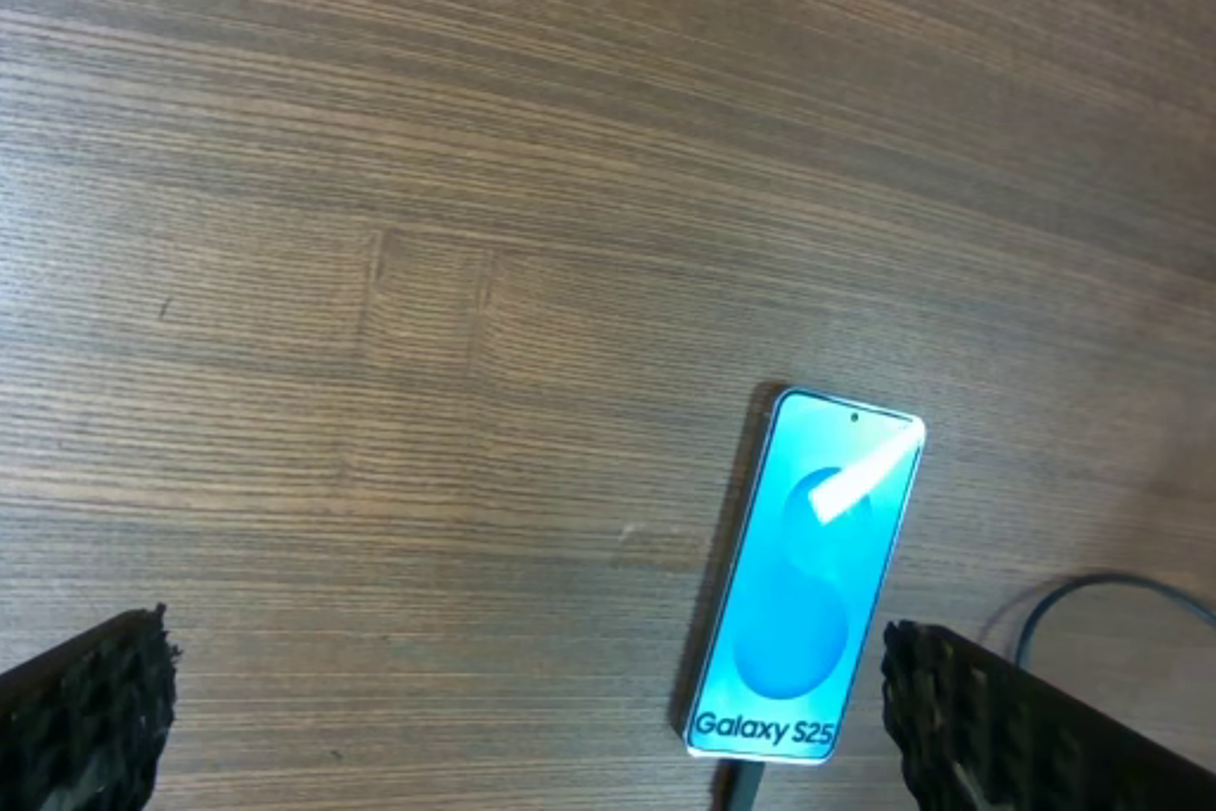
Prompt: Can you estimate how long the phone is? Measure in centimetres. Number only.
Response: 14.5

